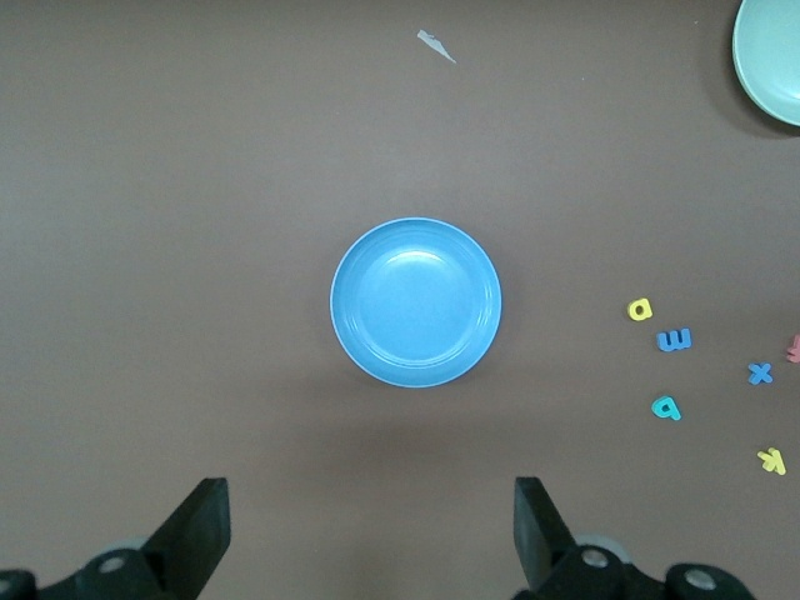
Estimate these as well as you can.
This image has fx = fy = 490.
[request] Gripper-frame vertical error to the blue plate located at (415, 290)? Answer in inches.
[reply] Up by 1.7 inches
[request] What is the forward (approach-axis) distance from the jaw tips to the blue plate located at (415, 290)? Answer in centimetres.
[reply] 41.9 centimetres
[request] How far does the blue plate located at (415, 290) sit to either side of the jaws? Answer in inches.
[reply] Right by 0.9 inches
